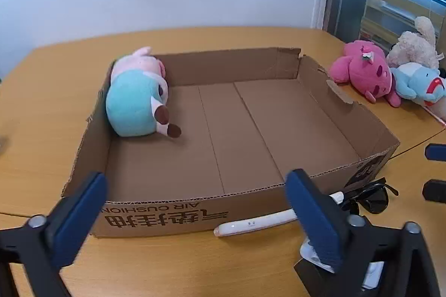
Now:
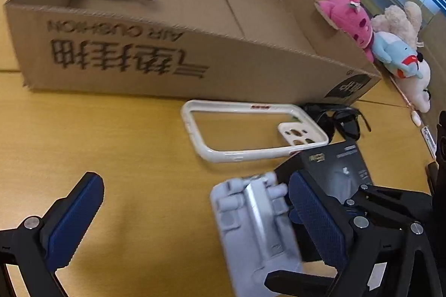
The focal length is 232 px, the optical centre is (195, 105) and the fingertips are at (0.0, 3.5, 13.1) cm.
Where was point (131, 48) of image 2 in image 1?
[165, 215]
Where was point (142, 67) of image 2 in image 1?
[177, 221]
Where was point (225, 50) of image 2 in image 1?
[236, 202]
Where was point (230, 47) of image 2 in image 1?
[242, 198]
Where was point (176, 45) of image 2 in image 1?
[197, 208]
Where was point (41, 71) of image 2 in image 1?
[102, 228]
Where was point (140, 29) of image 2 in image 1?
[167, 207]
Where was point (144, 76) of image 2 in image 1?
[181, 225]
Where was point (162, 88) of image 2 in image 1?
[196, 228]
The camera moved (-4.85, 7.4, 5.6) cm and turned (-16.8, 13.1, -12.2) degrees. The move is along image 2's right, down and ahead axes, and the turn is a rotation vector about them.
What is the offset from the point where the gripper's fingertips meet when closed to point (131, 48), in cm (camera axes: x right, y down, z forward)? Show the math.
Match in image 1: (165, 215)
Lens distortion: too large to triangulate
Depth ≈ 16.3 cm
Right of the camera ≈ -4.7 cm
Down from the camera ≈ -4.2 cm
From the fingertips = (right, down, depth) − fingertips = (-4.7, -4.2, 16.3) − (0.0, 3.5, 13.1) = (-4.7, -7.7, 3.2) cm
If I closed now, would that point be between the fingertips? no
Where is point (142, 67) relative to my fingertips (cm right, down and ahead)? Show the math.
Match in image 1: (177, 221)
Lens distortion: too large to triangulate
Depth ≈ 18.2 cm
Right of the camera ≈ -4.3 cm
Down from the camera ≈ -3.1 cm
From the fingertips = (right, down, depth) − fingertips = (-4.3, -3.1, 18.2) − (0.0, 3.5, 13.1) = (-4.3, -6.6, 5.1) cm
If I closed now, would that point be between the fingertips? no
